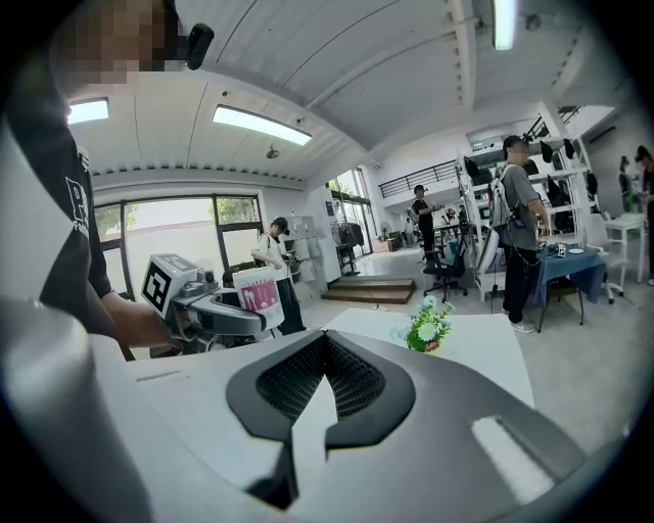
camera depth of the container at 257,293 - 0.16 m
